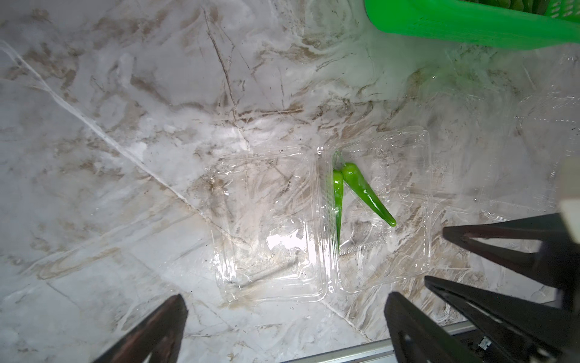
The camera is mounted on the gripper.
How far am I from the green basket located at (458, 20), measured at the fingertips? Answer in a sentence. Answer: The gap between the jaw tips and the green basket located at (458, 20) is about 271mm.
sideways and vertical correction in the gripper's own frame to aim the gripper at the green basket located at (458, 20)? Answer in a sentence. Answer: Aligning the claw with the green basket located at (458, 20) in gripper coordinates takes 160mm right and 133mm up.
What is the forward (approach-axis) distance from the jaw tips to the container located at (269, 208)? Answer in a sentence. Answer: Moving straight along its axis, the tool tip reaches the level of the container located at (269, 208) after 154mm.
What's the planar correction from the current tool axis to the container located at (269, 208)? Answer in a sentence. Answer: To center the container located at (269, 208) on the tool axis, the gripper moves 22mm left and 49mm down.
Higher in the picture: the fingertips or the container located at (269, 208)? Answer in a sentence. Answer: The container located at (269, 208) is higher in the picture.
